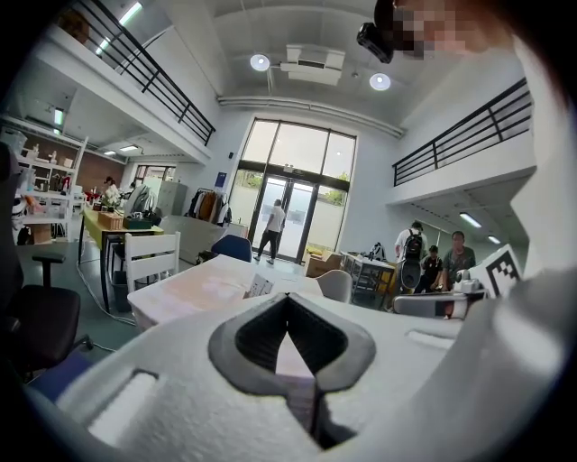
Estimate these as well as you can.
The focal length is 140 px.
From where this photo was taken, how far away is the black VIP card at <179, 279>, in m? Black VIP card not visible
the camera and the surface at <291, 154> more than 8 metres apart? No
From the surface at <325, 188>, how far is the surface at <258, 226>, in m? 2.34
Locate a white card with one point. <259, 286>
